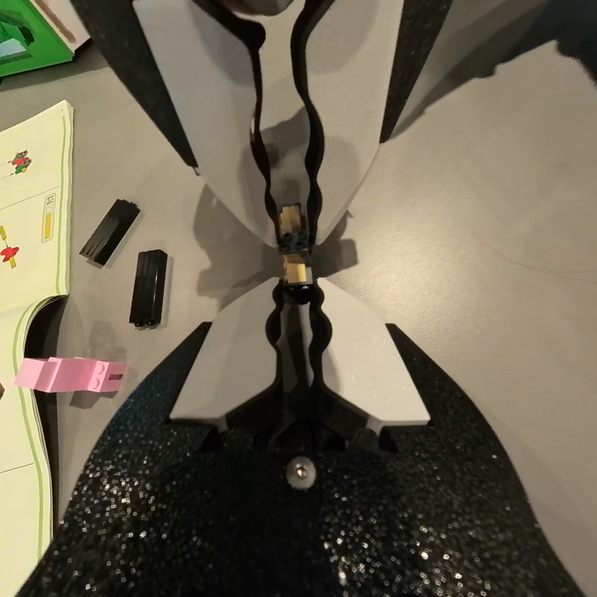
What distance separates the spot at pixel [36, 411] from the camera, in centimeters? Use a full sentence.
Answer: The distance between the lens and the spot at pixel [36, 411] is 14.0 cm.
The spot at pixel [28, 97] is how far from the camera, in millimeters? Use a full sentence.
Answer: The spot at pixel [28, 97] appears at a camera distance of 260 mm.
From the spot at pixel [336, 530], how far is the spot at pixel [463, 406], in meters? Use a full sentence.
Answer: The distance separating the spot at pixel [336, 530] and the spot at pixel [463, 406] is roughly 0.045 m.
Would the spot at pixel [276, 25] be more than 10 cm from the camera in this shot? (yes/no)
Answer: Yes.
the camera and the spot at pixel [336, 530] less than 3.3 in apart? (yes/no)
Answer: Yes.
